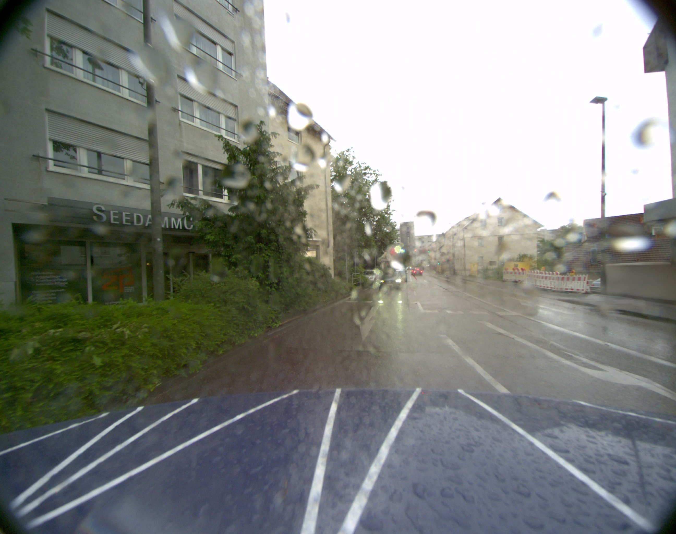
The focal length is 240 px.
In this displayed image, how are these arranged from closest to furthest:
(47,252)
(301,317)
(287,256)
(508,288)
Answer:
(287,256)
(301,317)
(47,252)
(508,288)

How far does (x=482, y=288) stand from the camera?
36.8 meters

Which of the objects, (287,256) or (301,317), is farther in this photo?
(301,317)

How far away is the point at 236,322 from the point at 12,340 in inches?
109

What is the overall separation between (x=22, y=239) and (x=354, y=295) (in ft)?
45.1

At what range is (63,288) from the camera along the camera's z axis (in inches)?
314

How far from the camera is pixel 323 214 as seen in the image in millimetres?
17495

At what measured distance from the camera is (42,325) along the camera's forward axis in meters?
2.74

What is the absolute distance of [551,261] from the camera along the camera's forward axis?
6496 centimetres

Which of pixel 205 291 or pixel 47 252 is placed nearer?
pixel 205 291

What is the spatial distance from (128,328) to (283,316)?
3.91m

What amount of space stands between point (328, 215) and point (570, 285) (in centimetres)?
1582

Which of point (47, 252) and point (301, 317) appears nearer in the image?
point (301, 317)

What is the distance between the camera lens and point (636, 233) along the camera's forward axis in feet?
110

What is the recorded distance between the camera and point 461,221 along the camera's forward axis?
39.7m

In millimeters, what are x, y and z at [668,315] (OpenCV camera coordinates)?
(10258, 1442, 7396)

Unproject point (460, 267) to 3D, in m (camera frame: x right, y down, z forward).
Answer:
(21.26, -0.41, 41.65)

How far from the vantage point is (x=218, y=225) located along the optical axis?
22.2ft

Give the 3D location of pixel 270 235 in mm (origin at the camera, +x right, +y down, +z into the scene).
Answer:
(-1919, -950, 6601)

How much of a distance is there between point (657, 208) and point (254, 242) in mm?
14452

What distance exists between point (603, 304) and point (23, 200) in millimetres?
19023

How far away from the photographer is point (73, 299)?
815cm

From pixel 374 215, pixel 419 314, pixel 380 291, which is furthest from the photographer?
pixel 374 215
